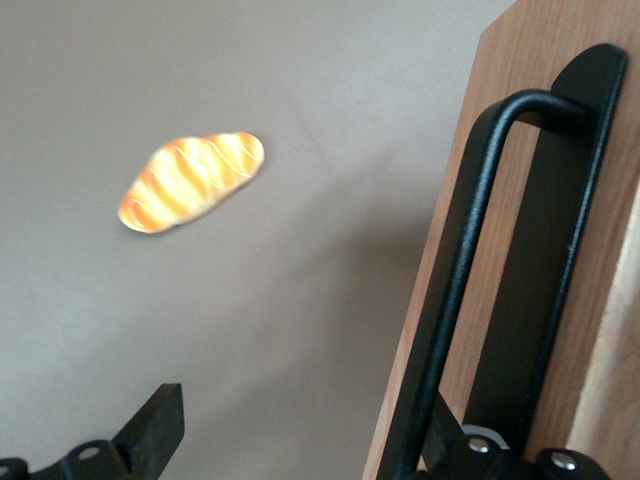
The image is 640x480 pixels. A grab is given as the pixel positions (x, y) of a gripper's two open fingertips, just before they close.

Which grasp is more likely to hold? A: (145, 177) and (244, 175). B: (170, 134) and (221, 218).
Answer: B

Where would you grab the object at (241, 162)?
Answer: [[163, 139], [222, 215]]

